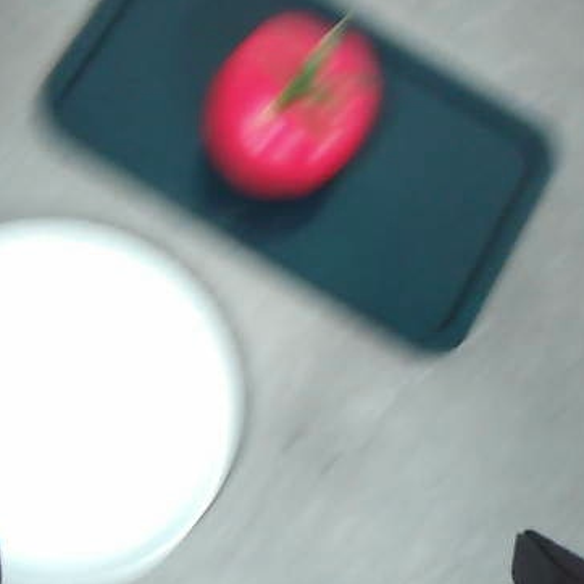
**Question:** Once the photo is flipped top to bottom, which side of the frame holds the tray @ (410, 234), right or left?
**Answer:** right

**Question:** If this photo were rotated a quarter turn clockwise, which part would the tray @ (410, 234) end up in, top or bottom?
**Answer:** bottom

